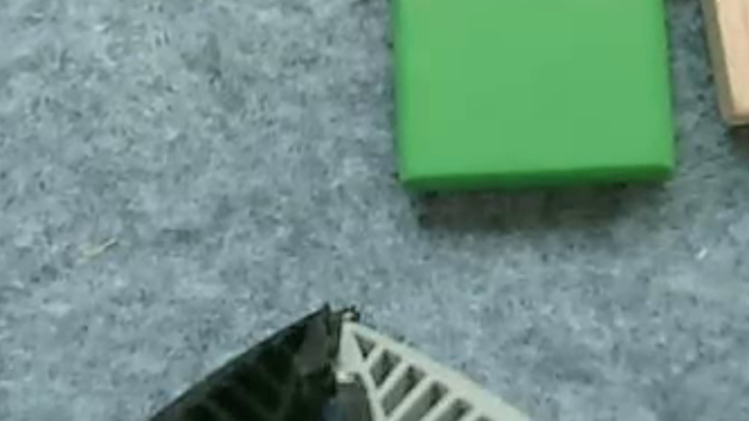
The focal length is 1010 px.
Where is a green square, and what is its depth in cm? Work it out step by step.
Position in the image: (531, 34)
Opposite edges: (397, 59), (667, 43)
Size in the image = sqrt((667 - 397)**2 + (59 - 43)**2) = 270 px
Physical size ~ 3.4 cm
Distance from the camera = focal length * physical size / size in the image = 1010 * 3.4 / 270 = 12.7 cm
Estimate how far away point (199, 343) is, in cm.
14.2
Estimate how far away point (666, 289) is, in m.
0.133
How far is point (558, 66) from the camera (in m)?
0.129
